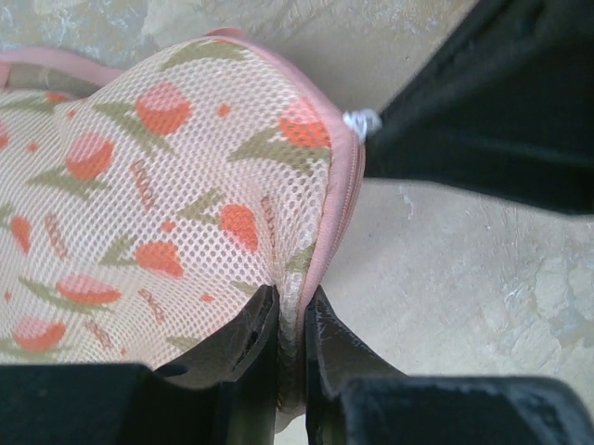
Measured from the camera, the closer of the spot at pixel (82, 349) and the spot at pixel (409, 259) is the spot at pixel (82, 349).
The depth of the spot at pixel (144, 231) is 17.2 centimetres.
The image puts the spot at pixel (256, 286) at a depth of 15.3 centimetres.
